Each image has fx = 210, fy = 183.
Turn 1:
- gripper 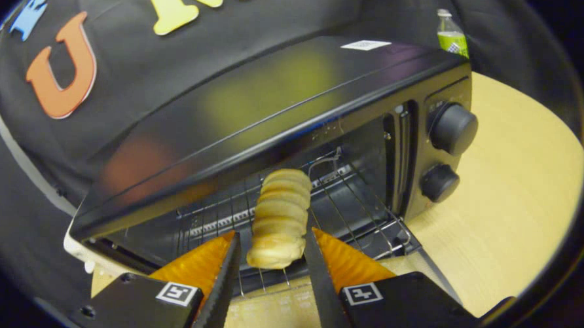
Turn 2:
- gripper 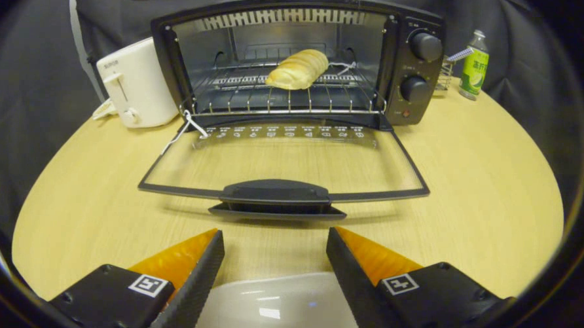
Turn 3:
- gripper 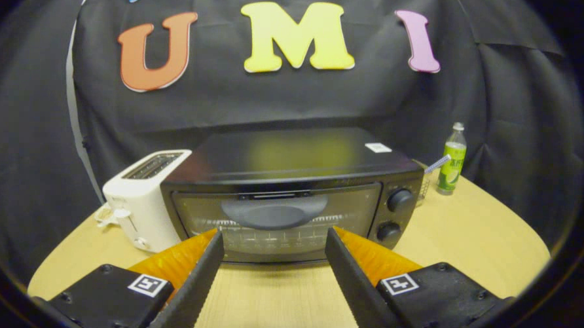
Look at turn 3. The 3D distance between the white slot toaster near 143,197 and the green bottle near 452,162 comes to 652 mm.
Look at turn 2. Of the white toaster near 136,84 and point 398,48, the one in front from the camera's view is point 398,48.
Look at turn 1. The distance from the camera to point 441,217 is 186 mm.
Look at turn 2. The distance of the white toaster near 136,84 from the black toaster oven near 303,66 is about 234 mm.
